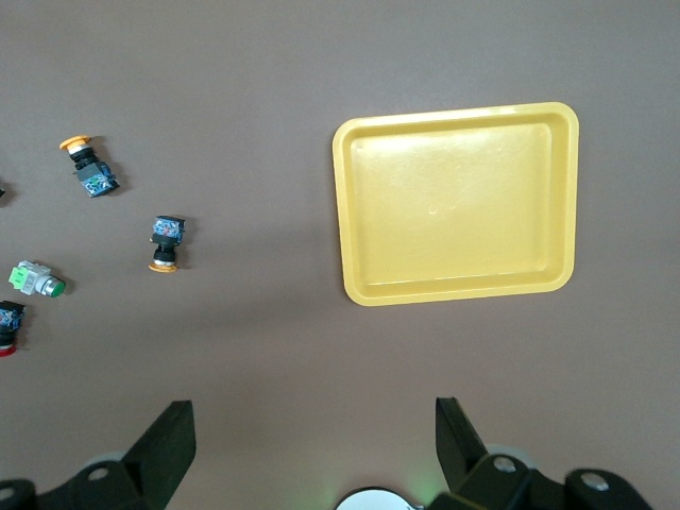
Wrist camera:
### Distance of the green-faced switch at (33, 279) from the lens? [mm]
Close to 591 mm.

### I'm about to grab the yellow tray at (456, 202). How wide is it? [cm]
Best guess: 33.3 cm.

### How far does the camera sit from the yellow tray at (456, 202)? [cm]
The camera is 59.5 cm from the yellow tray at (456, 202).

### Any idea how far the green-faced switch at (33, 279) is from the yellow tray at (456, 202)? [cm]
My estimate is 62.4 cm.

